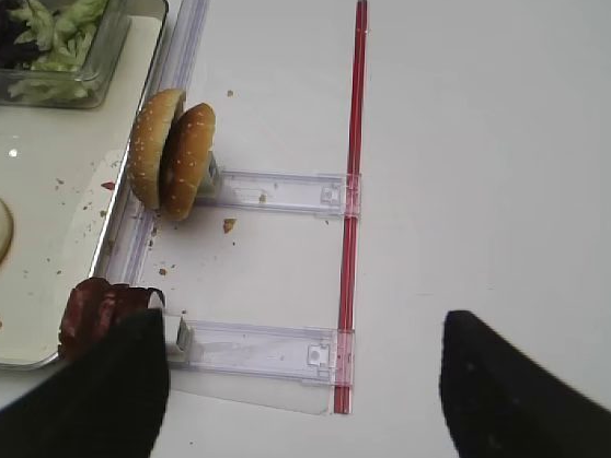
Estimate depth: the surface at <563, 151>.
1: 35.1 in
2: 18.0 in
2

what is distance of the surface at <357, 51> to the camera
1: 29.8 in
2: 20.1 in
2

Tell me how far into the scene the meat patties at pixel <100, 313> sits, measured from the camera.
1: 13.3 in
2: 7.3 in
1

Depth to the surface at <117, 281>, please.
1: 29.2 in
2: 16.0 in
2

Given 30 in, is the surface at <578, 214> nearer the camera than that?
1: No
2: Yes
2

